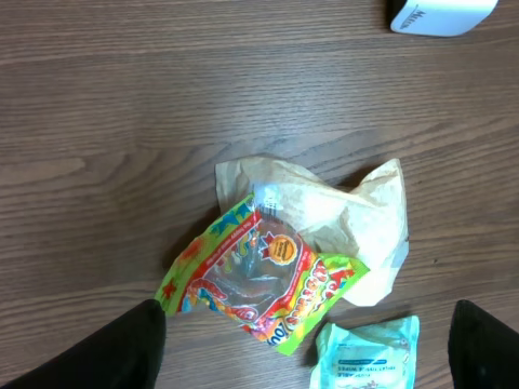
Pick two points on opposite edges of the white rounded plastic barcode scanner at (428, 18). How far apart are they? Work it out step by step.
Physical size: about 8.6 cm
Edge pixels: (394, 18), (484, 18)
Size in pixels = 484 - 394 = 90 px
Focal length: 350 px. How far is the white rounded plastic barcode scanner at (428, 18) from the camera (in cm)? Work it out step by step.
Depth = focal length * physical size / size in pixels = 350 * 8.6 / 90 = 33.4 cm
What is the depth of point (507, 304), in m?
0.428
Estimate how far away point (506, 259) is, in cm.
42.1
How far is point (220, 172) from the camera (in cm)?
34.2
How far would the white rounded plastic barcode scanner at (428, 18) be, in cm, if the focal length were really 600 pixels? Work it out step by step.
Depth = focal length * physical size / size in pixels = 600 * 8.6 / 90 = 57.3 cm
